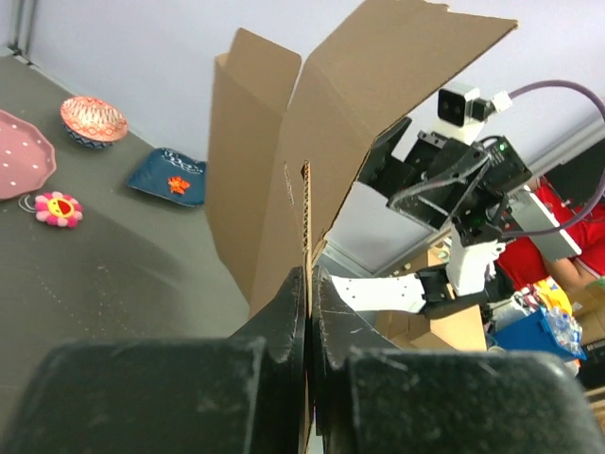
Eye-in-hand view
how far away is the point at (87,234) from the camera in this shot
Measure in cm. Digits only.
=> 63.5
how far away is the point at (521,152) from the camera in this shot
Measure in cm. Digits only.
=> 79.7
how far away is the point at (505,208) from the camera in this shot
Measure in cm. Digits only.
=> 50.2
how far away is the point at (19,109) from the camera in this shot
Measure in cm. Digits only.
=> 68.6
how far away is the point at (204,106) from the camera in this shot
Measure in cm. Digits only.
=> 81.7
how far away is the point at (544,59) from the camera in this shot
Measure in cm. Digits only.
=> 65.1
